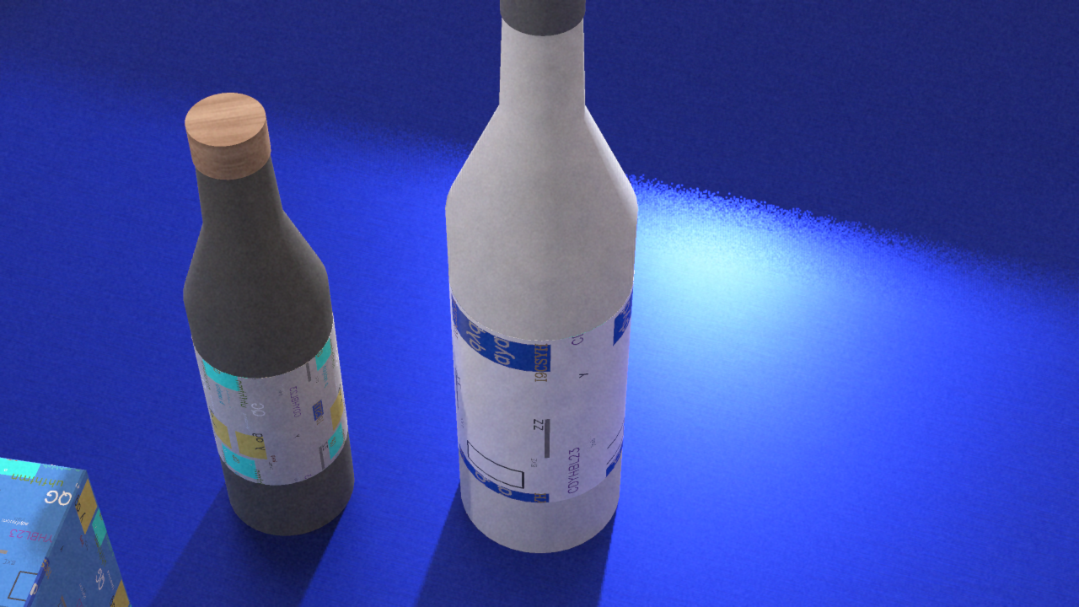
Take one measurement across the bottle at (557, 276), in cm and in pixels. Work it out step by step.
True size ≈ 7.3 cm
Edges: (448, 276), (633, 276)
Size in the image = 633 - 448 = 185 px
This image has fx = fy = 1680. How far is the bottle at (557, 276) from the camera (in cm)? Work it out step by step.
Distance = focal length × true size / size in the image = 1680 × 7.3 / 185 = 66.3 cm
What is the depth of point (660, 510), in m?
0.792
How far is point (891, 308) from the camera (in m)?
0.878
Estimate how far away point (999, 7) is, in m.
1.046
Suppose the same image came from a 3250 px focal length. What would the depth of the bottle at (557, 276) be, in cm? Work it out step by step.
Distance = focal length × true size / size in the image = 3250 × 7.3 / 185 = 128.2 cm
